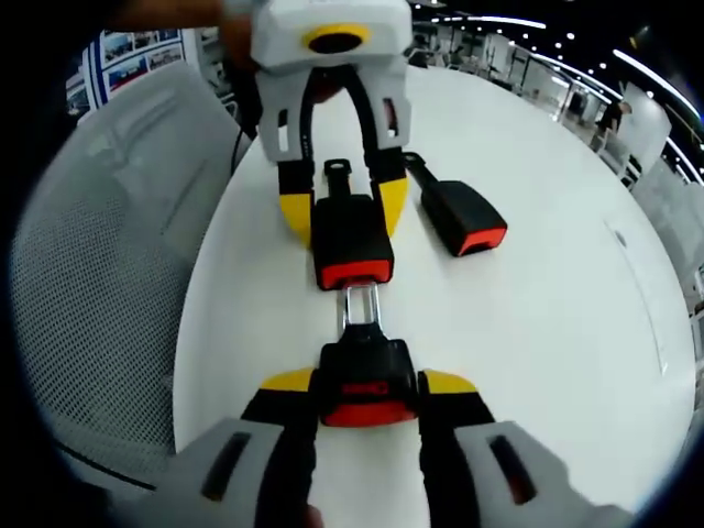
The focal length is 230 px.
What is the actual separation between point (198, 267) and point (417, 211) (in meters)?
0.197

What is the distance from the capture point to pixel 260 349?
5.23 inches

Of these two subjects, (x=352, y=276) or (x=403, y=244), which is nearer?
(x=352, y=276)

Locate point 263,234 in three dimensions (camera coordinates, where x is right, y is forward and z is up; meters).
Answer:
(-0.080, 0.183, 0.030)

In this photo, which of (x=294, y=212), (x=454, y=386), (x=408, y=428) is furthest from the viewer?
(x=294, y=212)

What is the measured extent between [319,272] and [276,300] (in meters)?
0.037

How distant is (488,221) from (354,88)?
13.4 centimetres

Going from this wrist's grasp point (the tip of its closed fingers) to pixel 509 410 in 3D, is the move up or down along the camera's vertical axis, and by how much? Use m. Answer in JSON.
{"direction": "down", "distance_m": 0.029}

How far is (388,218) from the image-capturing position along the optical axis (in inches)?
6.44

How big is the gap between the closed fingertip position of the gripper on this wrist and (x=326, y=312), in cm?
4.8

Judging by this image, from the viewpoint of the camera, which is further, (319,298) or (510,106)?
(510,106)

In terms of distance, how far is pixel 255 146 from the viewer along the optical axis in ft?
0.898

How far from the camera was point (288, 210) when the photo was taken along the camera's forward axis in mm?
150

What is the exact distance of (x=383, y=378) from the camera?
0.106 m

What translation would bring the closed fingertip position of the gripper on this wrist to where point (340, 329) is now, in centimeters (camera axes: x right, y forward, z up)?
(-1.6, 1.6, 2.5)

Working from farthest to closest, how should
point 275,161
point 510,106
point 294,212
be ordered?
point 510,106, point 294,212, point 275,161

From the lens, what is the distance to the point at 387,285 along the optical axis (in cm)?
15.8

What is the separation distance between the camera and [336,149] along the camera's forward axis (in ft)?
0.848

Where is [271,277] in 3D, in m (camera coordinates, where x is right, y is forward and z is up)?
(-0.064, 0.161, -0.005)

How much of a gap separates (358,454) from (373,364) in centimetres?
5.6

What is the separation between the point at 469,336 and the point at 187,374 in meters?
0.195

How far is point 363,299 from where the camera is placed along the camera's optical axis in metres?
0.152

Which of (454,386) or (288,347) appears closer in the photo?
(454,386)

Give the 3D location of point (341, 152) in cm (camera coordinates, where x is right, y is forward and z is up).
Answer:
(-2.1, 25.3, 14.2)

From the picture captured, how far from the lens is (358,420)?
10.0 centimetres

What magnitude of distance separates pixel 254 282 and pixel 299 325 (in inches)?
1.94

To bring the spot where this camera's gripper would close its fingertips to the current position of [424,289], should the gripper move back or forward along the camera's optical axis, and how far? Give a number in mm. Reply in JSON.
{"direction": "forward", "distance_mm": 31}
